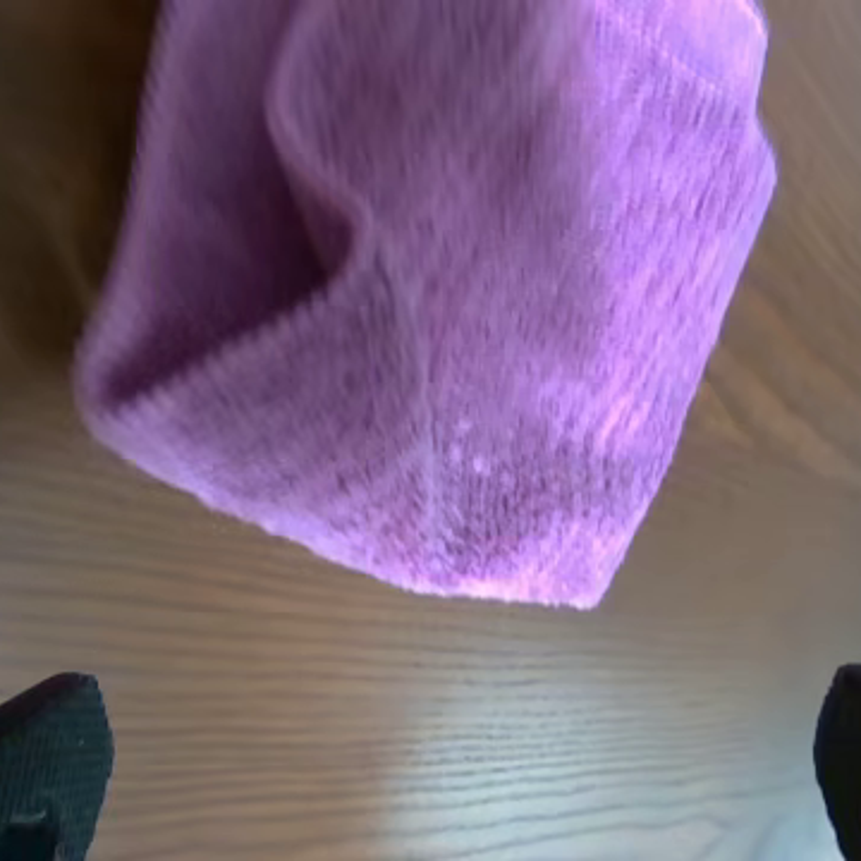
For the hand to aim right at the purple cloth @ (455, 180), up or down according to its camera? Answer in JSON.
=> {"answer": "up"}
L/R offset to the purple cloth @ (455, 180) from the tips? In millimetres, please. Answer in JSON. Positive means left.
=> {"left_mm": -2}
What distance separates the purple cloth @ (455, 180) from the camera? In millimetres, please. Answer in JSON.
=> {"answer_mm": 150}
